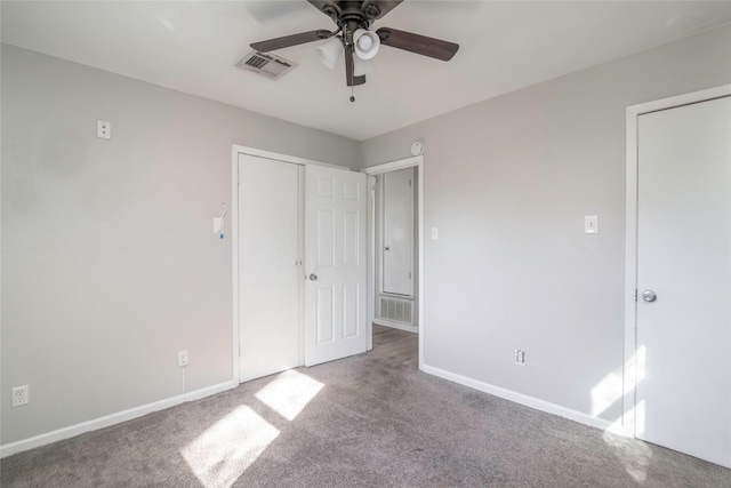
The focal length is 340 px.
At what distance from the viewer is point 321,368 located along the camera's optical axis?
3.39 m

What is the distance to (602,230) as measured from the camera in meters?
2.29

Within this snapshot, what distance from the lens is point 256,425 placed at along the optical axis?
2.33m

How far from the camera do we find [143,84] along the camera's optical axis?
8.24ft

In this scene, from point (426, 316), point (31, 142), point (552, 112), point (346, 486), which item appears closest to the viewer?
point (346, 486)

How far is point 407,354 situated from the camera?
3842mm

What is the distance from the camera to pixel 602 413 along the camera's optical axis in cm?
228

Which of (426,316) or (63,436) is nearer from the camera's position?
(63,436)

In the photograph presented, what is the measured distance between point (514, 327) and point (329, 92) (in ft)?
7.83

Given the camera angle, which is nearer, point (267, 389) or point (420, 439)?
point (420, 439)

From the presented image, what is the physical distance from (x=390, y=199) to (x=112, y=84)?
3.59 m

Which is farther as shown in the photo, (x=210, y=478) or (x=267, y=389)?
(x=267, y=389)

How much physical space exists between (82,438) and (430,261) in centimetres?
290

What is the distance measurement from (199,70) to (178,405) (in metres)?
2.49

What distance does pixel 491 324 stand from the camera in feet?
9.35

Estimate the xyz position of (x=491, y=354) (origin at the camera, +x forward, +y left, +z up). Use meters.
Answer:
(2.85, -1.06, -0.93)

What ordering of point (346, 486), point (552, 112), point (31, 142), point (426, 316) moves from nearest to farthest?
point (346, 486), point (31, 142), point (552, 112), point (426, 316)

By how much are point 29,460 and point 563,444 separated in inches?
126

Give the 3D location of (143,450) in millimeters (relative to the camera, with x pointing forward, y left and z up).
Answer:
(2064, 1350, -1256)

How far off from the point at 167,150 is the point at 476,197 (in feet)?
8.33

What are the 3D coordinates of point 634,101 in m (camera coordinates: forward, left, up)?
(2.17, -1.72, 0.91)

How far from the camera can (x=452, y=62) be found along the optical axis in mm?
2273

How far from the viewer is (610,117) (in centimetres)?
226
